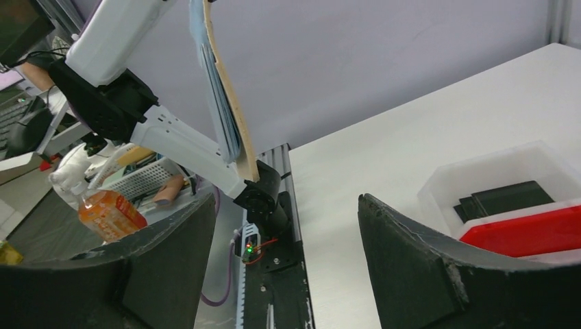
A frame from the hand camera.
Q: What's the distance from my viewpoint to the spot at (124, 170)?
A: About 955 mm.
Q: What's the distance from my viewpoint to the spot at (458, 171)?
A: About 450 mm.
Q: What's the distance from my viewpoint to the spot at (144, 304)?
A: About 76 mm.
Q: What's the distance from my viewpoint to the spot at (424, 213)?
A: About 484 mm.
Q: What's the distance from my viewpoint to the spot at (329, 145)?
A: About 758 mm.
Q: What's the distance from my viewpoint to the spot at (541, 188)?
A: About 433 mm.
